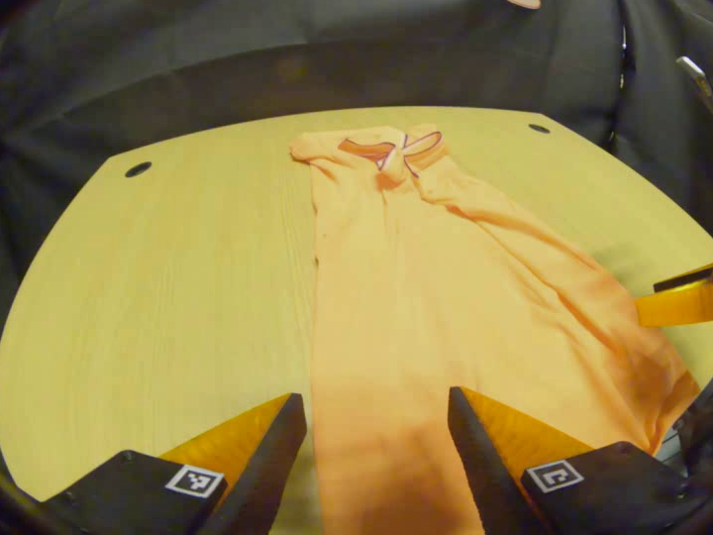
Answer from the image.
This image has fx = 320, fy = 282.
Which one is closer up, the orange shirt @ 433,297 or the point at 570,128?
The orange shirt @ 433,297
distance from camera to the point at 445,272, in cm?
27.7 cm
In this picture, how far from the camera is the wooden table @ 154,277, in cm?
28.6 cm
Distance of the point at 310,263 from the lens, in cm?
29.9 cm
